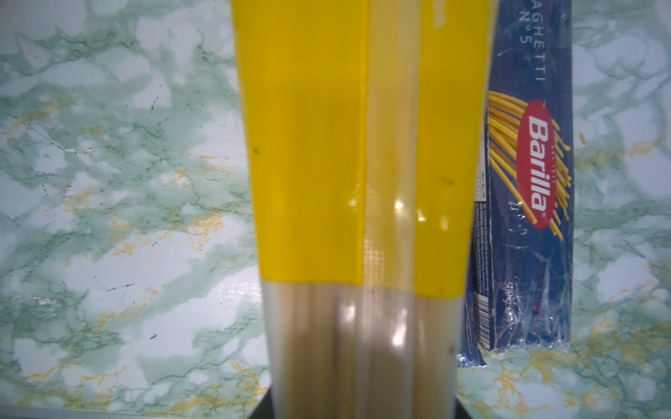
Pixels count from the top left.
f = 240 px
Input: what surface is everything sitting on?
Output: A marble-patterned surface, white and green with yellowish veins.
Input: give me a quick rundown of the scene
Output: A yellow and clear package with long, pale sticks inside, probably spaghetti, is held up close and blurry in front of the camera. Behind it on the right is dark blue Barilla spaghetti packaging lying on a marble-patterned surface. The left side of the surface is empty.
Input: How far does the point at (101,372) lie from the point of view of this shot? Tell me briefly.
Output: Around 218 millimeters.
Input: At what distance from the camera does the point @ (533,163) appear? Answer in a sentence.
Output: Its depth is about 162 millimeters.
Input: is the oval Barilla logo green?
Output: No, the oval Barilla logo is red.
